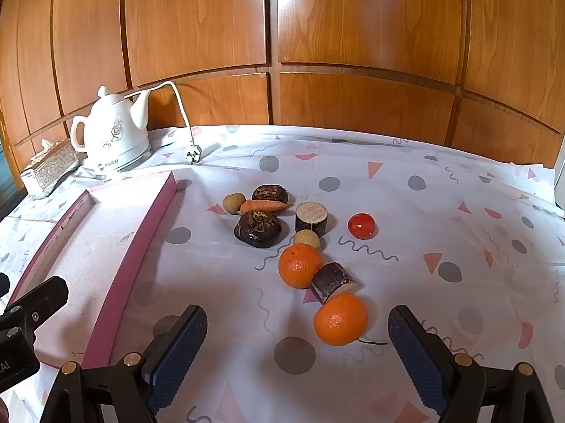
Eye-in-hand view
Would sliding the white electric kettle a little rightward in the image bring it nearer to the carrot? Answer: Yes
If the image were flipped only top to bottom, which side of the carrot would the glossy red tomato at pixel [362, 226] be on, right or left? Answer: Right
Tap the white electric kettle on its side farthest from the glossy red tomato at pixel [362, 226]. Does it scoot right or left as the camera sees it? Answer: Right
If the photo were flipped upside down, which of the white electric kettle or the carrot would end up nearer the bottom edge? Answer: The white electric kettle
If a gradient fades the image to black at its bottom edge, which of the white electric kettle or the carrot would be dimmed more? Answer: The carrot
